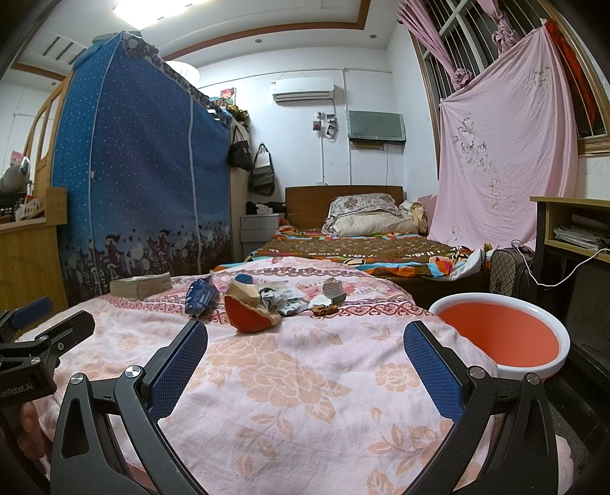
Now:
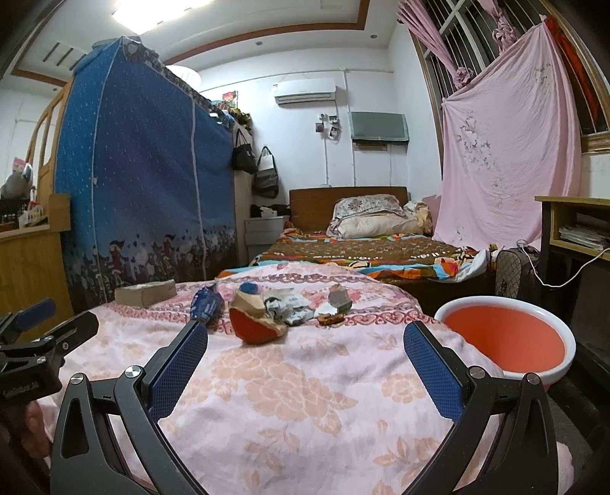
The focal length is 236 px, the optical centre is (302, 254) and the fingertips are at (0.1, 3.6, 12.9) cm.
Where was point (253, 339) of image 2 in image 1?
[247, 327]
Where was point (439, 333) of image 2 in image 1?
[432, 325]
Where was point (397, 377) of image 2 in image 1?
[390, 366]
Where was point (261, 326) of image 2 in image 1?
[255, 314]
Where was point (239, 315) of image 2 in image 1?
[234, 303]
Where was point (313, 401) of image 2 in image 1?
[307, 388]
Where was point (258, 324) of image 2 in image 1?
[252, 312]
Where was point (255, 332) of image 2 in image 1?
[250, 321]
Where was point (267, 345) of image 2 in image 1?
[261, 333]
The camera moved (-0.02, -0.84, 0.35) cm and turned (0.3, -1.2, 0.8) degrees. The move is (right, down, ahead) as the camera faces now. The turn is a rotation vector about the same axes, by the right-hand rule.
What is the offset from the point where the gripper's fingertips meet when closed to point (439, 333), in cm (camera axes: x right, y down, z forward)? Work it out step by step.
Match in image 1: (432, 325)
Lens distortion: too large to triangulate
Depth by eye ~ 20.3 cm
Right of the camera ~ 14.1 cm
Down from the camera ~ 8.2 cm
From the fingertips = (right, down, depth) - fingertips = (14.1, 8.2, 20.3) - (0.1, 3.6, 12.9) = (14.0, 4.6, 7.4) cm
Between the fingers? no
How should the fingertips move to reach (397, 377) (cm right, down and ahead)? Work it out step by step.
Match in image 1: (390, 366)
Lens distortion: too large to triangulate
Depth by eye ~ 16.1 cm
Right of the camera ~ 7.7 cm
Down from the camera ~ 10.0 cm
From the fingertips = (right, down, depth) - fingertips = (7.7, 10.0, 16.1) - (0.1, 3.6, 12.9) = (7.6, 6.4, 3.2) cm
Between the fingers? no
